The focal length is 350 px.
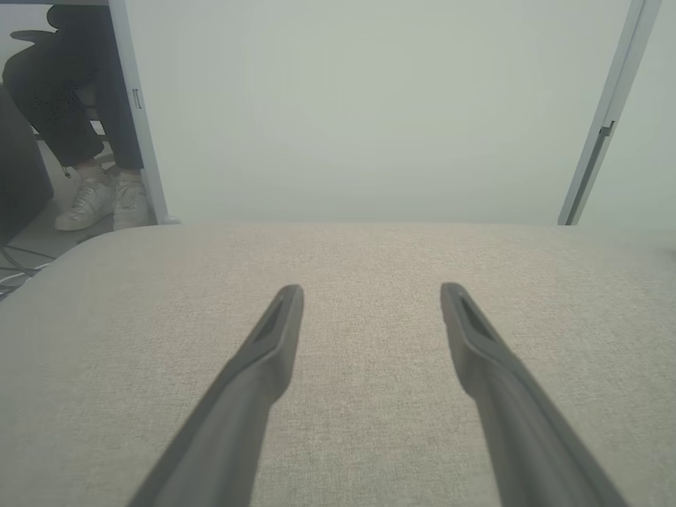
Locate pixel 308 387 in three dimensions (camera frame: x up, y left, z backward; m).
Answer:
(-0.093, 0.020, -0.248)

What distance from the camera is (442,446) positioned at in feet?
0.689

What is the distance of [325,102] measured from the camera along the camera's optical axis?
2.207 feet

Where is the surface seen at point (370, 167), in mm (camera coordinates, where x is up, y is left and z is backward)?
(184, -69, -743)

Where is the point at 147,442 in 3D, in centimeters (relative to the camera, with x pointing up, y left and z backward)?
(-11.4, 11.4, -22.1)

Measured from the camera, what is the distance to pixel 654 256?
0.418m

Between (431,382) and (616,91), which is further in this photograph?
(616,91)

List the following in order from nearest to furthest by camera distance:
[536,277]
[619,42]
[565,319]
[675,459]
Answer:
[675,459] < [565,319] < [536,277] < [619,42]

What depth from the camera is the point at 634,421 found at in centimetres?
21.7

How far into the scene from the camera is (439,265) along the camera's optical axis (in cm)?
38.1

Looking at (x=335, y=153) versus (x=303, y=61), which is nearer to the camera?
(x=303, y=61)

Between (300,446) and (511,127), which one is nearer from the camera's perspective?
(300,446)

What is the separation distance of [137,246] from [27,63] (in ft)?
3.726

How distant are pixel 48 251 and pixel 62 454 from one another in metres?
1.517

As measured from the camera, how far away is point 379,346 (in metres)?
0.278

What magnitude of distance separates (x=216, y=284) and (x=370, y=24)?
534 mm

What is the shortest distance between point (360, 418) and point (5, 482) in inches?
8.01

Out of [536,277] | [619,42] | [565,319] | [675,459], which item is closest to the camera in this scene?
[675,459]

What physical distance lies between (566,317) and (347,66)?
56.4 cm

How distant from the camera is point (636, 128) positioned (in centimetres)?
71.6

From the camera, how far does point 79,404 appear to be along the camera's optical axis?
0.245m

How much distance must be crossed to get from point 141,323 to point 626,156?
1004mm

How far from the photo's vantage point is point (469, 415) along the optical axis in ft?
0.741
